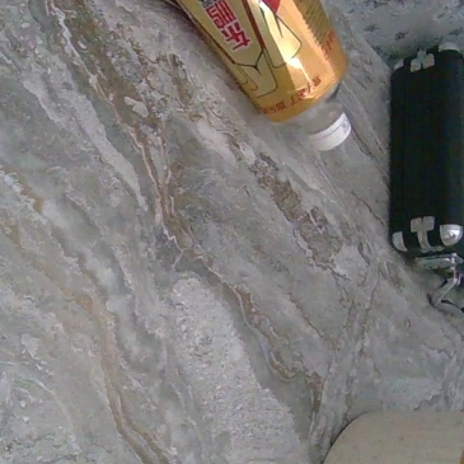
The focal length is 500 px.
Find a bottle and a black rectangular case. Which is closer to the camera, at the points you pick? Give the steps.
Bottle: pixel (268, 29), depth: about 28.4 cm
Black rectangular case: pixel (460, 173), depth: about 45.9 cm
Depths: 28.4 < 45.9
Answer: bottle
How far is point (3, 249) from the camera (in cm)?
21.8
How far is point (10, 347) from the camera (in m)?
0.22
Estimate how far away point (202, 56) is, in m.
0.32
